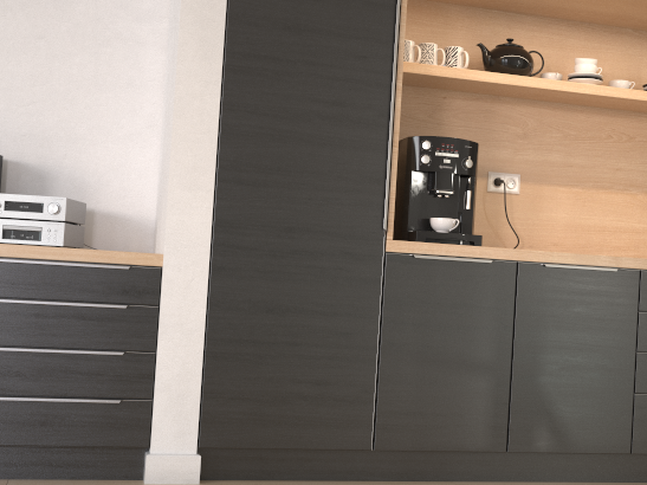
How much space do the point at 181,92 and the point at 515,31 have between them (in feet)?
5.31

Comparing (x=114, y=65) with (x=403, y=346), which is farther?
(x=114, y=65)

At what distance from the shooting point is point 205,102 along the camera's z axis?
3530mm

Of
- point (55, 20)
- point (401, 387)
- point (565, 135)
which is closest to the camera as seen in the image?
point (401, 387)

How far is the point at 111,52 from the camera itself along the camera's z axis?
160 inches

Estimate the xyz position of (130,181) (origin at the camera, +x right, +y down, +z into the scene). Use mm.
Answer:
(-733, -233, 4065)

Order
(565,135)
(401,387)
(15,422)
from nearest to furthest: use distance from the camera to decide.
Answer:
(15,422), (401,387), (565,135)

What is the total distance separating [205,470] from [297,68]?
55.0 inches

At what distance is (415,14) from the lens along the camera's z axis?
4320mm

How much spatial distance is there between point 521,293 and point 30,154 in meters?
1.89

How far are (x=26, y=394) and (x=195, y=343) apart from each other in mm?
549

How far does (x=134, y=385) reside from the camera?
136 inches

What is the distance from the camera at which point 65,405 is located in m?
3.42

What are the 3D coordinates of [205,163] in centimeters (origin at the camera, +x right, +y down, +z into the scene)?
(-39, -26, 353)

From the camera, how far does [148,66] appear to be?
4086mm

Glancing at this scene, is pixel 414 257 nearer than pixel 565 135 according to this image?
Yes

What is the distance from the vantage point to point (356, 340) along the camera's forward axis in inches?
143

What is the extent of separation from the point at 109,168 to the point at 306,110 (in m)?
0.89

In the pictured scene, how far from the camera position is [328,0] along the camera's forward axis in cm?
363

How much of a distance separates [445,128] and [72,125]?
1.48m

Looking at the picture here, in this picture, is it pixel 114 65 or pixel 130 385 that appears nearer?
pixel 130 385

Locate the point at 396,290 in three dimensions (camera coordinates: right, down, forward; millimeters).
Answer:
(258, 168, 3663)

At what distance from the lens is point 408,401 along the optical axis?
12.0ft
